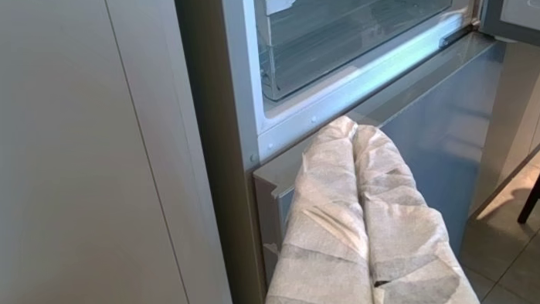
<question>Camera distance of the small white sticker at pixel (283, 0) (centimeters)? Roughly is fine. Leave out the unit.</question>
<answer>59</answer>
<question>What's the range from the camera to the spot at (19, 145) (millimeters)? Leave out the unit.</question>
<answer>438</answer>
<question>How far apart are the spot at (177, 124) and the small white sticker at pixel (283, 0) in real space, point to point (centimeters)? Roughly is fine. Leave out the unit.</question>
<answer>19</answer>
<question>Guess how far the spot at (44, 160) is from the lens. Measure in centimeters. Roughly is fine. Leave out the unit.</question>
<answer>46</answer>
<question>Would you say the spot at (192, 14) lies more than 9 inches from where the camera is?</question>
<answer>yes</answer>
